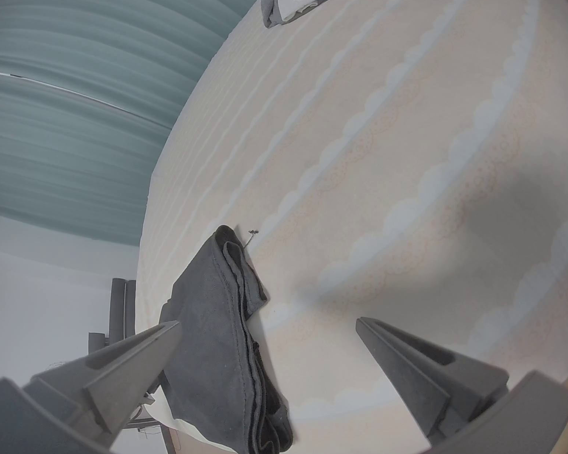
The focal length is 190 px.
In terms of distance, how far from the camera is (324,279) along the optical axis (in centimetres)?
12.7

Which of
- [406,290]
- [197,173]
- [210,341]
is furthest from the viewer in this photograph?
[197,173]

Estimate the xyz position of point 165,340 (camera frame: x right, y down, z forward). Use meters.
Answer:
(-0.053, 0.052, 0.069)

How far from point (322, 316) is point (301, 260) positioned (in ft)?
0.141

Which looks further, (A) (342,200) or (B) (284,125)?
(B) (284,125)

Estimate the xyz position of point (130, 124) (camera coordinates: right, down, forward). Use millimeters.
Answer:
(-1154, -803, 1079)

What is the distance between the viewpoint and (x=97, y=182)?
4.013 ft

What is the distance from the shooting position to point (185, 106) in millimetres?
938

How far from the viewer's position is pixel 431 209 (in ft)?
0.299

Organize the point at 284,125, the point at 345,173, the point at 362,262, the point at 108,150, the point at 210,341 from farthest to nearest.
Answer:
the point at 108,150 → the point at 284,125 → the point at 210,341 → the point at 345,173 → the point at 362,262

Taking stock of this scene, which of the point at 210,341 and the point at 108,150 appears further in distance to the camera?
the point at 108,150

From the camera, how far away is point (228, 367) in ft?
0.481

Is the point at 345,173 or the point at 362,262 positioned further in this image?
the point at 345,173

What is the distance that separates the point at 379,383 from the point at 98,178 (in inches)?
82.56

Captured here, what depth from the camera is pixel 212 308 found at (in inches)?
7.35

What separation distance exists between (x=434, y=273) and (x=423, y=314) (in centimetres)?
2.2

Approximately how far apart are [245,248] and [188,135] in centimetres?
54.8

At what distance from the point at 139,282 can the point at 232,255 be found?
29.18 inches

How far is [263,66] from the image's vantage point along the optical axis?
0.913ft

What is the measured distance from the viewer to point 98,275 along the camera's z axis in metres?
1.486

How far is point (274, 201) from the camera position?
7.06 inches

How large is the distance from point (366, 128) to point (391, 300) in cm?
11.7

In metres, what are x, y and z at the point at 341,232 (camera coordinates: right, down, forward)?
(0.038, 0.004, 0.127)
